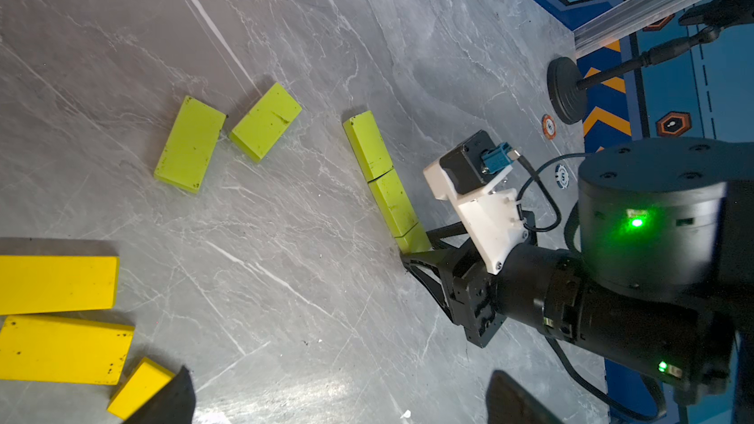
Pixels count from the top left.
1. What vertical correction in the tool frame aligns the tool tip with the lime-green rectangular block @ [363, 131] in m? Return JSON. Positive means down.
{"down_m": -0.026}
2. Tell me the sideways offset of the lime-green rectangular block @ [363, 131] relative to the end effector. Use m. Return JSON. Positive means right.
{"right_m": 0.020}
3. What direction, left or right, puts the gripper in line with the green brick @ [413, 241]? Return JSON.
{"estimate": "right"}
